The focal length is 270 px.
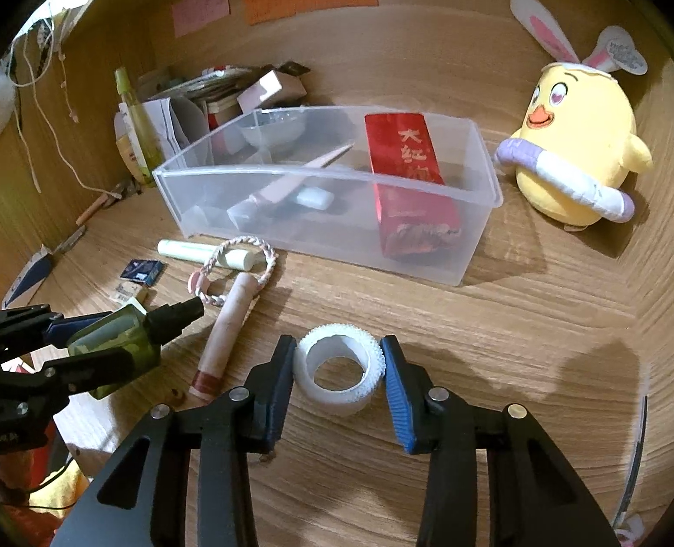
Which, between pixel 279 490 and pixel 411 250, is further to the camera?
pixel 411 250

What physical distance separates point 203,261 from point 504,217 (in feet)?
0.91

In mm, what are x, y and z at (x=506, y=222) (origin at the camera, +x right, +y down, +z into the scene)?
(162, -49, 216)

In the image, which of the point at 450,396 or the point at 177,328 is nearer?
the point at 450,396

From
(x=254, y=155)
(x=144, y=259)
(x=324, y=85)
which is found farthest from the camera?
(x=324, y=85)

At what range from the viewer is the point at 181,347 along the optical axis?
15.5cm

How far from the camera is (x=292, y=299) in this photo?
177 mm

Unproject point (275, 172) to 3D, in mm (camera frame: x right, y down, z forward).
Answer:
(-36, -60, 148)

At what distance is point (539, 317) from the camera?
147mm

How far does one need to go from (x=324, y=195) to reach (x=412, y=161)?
0.09 meters

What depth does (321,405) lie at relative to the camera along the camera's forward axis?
0.338ft

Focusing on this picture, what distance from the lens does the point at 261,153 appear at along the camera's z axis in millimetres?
309

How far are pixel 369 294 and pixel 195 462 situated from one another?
0.15 meters

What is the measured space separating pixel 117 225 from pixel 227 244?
0.828 ft

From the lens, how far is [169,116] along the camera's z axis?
25.4cm

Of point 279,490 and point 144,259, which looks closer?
point 279,490

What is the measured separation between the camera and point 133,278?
19.5 centimetres

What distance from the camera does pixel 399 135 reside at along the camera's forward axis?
200mm

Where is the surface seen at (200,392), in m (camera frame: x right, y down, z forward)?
(-0.076, 0.066, 0.124)

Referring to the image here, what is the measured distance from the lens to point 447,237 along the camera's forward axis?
0.14 metres

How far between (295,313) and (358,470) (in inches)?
4.03

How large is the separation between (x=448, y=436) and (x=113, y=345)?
0.15m

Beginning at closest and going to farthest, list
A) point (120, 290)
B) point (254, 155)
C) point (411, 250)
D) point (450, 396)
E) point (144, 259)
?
point (450, 396) → point (411, 250) → point (120, 290) → point (144, 259) → point (254, 155)
